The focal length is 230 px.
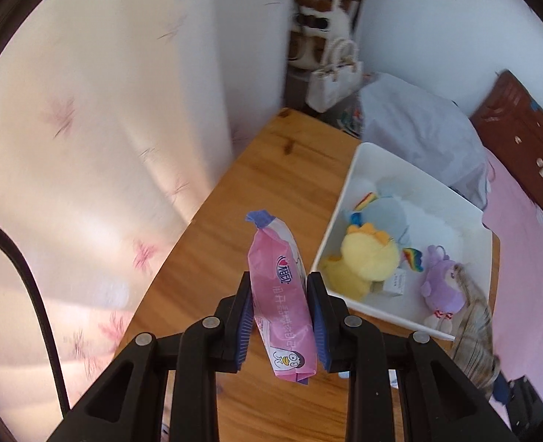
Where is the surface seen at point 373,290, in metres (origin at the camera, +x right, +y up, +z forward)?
(0.156, -0.107, 0.311)

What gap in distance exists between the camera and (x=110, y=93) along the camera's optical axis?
162mm

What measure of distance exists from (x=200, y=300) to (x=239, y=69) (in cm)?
38.3

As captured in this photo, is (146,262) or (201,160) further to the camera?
(146,262)

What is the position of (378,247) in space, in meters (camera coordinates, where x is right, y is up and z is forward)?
(0.121, -0.030, 0.237)

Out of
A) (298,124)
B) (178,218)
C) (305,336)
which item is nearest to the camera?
(305,336)

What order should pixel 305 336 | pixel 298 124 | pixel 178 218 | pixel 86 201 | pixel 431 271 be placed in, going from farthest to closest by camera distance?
pixel 298 124, pixel 178 218, pixel 431 271, pixel 86 201, pixel 305 336

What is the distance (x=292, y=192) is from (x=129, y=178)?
0.832ft

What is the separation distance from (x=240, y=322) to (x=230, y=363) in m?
0.02

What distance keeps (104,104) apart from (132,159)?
85 millimetres

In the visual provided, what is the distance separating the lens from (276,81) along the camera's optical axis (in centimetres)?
41.7

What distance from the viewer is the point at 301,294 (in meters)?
0.10

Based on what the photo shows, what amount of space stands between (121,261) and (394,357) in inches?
17.21

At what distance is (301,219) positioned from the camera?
14.22 inches

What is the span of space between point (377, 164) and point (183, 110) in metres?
0.32

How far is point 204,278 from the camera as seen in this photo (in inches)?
12.61

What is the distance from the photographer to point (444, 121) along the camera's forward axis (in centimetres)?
53.0

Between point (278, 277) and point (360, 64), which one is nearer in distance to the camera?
point (278, 277)

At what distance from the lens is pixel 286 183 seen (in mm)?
386

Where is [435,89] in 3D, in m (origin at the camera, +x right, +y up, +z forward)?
(0.705, 0.574, 0.663)

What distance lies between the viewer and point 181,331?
0.29 metres

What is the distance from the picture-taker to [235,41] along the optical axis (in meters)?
0.27
